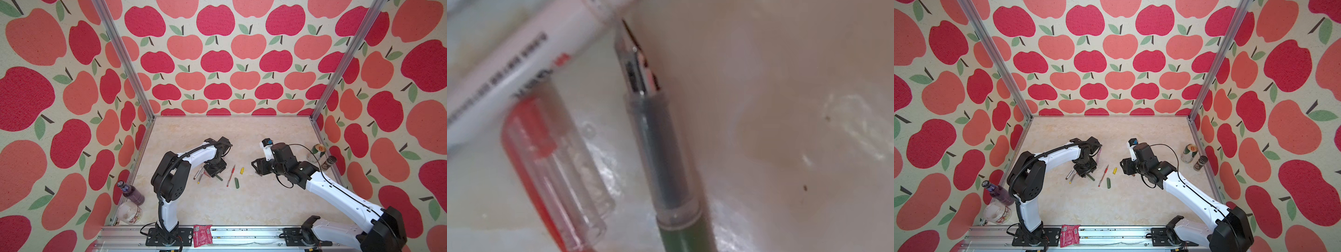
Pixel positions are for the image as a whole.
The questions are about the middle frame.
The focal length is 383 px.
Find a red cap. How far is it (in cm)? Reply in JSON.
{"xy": [557, 176], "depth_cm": 9.4}
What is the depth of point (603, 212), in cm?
10.1
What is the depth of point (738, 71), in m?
0.09
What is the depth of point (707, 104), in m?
0.09
